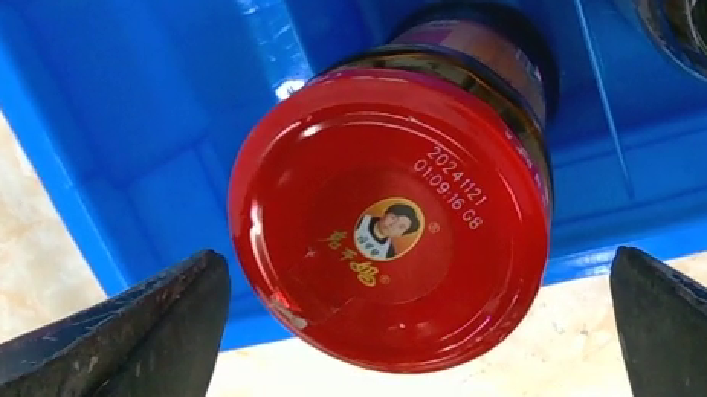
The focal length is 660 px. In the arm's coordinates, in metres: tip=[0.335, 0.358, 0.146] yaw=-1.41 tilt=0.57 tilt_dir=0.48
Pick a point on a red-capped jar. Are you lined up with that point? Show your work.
Red-capped jar: pixel (394, 187)
Spot straight below the gripper: (419, 260)
Gap right in the picture ≈ -0.001 m
Gap up in the picture ≈ 0.024 m
Picture right, in the arm's axes = (cos(yaw), sin(yaw)) = (cos(-1.41), sin(-1.41)) = (0.160, -0.987)
Picture up, in the arm's axes = (-sin(yaw), cos(yaw)) = (0.987, 0.160)
Move = gap right × picture right + gap up × picture up = -0.001 × (0.160, -0.987) + 0.024 × (0.987, 0.160) = (0.024, 0.005) m
New position = tip + move = (0.335, 0.358) + (0.024, 0.005) = (0.359, 0.363) m
Distance to move = √(0.024² + 0.005²) = 0.025 m
Lined up (within 0.02 m)? 0.025 ≥ 0.02, so no
